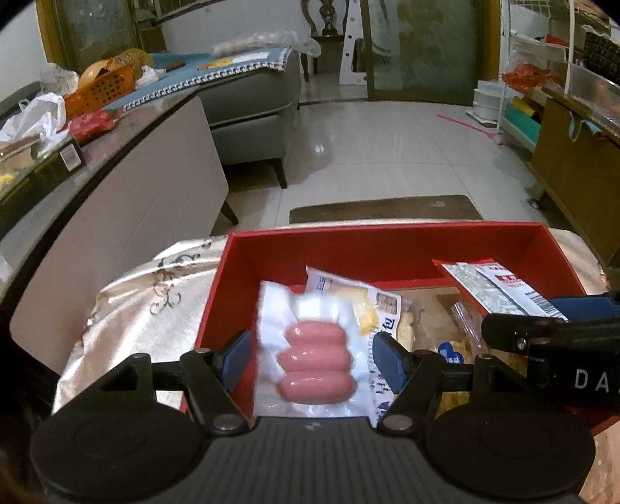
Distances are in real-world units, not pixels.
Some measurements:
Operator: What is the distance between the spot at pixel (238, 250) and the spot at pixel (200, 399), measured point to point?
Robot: about 17.3 centimeters
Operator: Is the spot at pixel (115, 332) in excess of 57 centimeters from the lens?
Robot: nope
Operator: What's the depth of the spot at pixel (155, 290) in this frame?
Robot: about 28.5 centimeters
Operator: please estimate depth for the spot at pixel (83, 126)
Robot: about 37.5 centimeters
